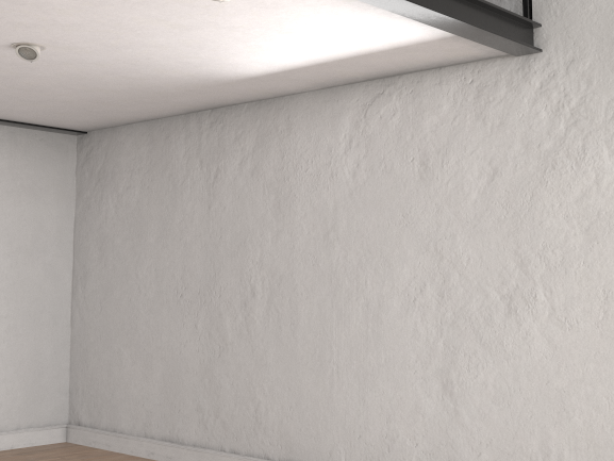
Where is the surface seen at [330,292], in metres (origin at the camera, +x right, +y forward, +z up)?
(0.14, 5.81, -0.37)

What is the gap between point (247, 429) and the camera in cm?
622

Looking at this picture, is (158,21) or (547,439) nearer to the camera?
(158,21)

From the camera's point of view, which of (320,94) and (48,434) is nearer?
(320,94)

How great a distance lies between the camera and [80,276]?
24.7ft

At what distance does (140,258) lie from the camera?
7.04 metres

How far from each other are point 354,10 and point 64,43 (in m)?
1.56

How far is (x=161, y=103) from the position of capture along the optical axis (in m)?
6.38

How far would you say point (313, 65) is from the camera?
5.27 metres

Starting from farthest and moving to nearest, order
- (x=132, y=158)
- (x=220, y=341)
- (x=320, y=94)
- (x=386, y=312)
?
(x=132, y=158), (x=220, y=341), (x=320, y=94), (x=386, y=312)

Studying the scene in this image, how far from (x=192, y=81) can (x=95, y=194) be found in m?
2.13

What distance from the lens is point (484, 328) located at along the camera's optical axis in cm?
510

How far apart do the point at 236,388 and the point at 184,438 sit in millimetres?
634

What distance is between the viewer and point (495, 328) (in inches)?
199

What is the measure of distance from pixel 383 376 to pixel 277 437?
37.1 inches

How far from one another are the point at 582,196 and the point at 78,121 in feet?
12.9

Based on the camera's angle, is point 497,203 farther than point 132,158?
No

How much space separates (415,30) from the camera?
4.54 meters

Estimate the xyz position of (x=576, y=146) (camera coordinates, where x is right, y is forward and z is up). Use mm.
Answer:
(1353, 4790, 425)

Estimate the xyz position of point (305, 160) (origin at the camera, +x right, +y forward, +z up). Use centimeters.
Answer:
(-1, 599, 45)

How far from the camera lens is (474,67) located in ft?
17.1

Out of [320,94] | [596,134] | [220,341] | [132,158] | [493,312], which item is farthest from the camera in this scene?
[132,158]

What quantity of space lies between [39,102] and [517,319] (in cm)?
348
